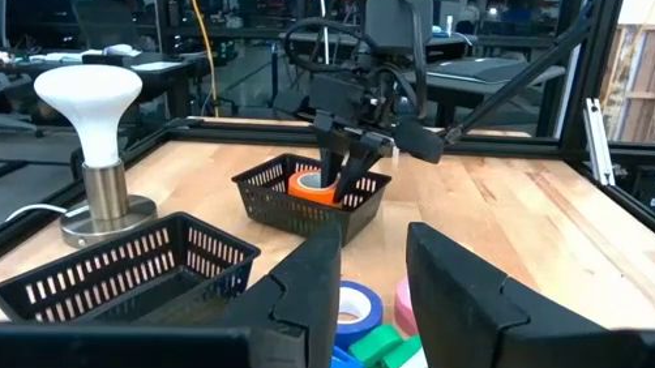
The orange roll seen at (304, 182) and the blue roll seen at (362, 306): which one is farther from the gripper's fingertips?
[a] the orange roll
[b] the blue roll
a
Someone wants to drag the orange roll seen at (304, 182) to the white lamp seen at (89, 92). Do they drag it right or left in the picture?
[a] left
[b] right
a
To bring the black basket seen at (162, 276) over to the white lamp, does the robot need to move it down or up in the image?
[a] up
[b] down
a
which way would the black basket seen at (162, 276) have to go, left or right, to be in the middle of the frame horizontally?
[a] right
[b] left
a
